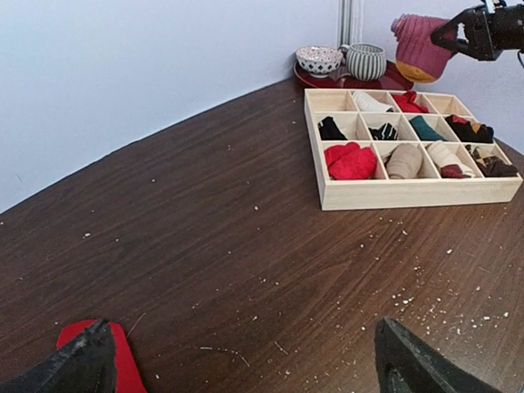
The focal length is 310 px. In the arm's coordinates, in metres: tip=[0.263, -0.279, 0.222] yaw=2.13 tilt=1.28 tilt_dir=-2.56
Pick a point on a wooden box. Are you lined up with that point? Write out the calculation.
Wooden box: at (380, 193)
Where the gripper would land if it went straight down: below the image
Offset right in the image ≈ 0.165 m
Offset up in the image ≈ 0.240 m
Image right, in the arm's axes = (cos(yaw), sin(yaw)) = (cos(2.13), sin(2.13)) = (-0.531, 0.848)
Image up, in the arm's axes = (-sin(yaw), cos(yaw)) = (-0.848, -0.531)
Move = offset right * image right + offset up * image up = 0.165 * (-0.531, 0.848) + 0.240 * (-0.848, -0.531) = (-0.291, 0.012) m
Target = tip + move = (0.263, -0.279) + (-0.291, 0.012) = (-0.028, -0.267) m
Length of the move = sqrt((-0.291)^2 + 0.012^2) = 0.291 m
Lined up (within 0.02 m)? 0.291 >= 0.02, so no
